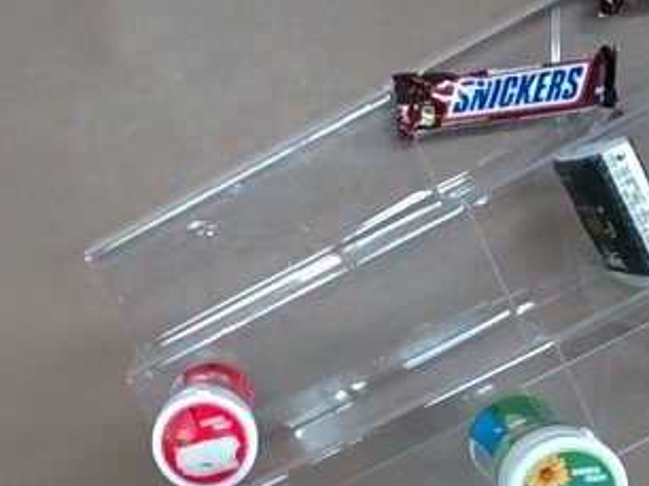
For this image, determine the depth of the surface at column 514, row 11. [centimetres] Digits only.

58.3

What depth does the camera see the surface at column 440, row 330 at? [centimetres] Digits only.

59.2

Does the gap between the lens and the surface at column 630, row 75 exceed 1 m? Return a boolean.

False

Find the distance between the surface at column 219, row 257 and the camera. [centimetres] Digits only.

57.6

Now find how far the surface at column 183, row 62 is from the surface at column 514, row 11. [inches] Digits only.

8.7

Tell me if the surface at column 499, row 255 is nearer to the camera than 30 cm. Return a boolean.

False

